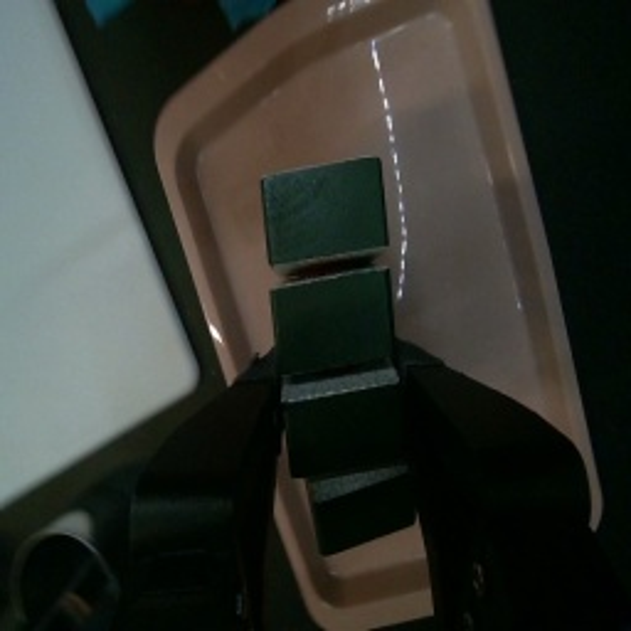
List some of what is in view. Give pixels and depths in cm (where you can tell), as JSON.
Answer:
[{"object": "sushi roll", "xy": [329, 210]}, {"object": "pink tray", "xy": [506, 321], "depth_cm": 18.9}]

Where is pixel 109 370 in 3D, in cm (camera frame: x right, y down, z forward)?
(-11.5, 2.3, 21.1)

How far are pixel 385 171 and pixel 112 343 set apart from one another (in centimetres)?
16.0

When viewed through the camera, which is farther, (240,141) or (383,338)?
(240,141)

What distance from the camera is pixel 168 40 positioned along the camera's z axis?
186 mm

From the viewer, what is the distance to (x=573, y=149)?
0.177 m

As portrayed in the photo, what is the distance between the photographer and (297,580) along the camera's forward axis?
0.719ft

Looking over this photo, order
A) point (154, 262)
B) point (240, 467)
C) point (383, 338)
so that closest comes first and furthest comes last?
point (240, 467) → point (383, 338) → point (154, 262)

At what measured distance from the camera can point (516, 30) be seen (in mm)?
173

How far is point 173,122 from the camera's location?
0.184 metres

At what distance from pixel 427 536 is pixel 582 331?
0.134 meters

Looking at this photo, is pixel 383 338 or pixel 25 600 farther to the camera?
pixel 25 600

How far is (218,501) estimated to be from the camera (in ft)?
0.231

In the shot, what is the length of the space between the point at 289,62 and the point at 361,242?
0.356 feet

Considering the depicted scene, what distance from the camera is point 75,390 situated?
0.215 m

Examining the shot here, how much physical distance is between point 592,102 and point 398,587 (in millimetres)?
203

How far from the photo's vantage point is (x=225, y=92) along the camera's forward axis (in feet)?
0.591

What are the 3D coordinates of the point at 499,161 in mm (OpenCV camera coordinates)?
(83, -53, 176)
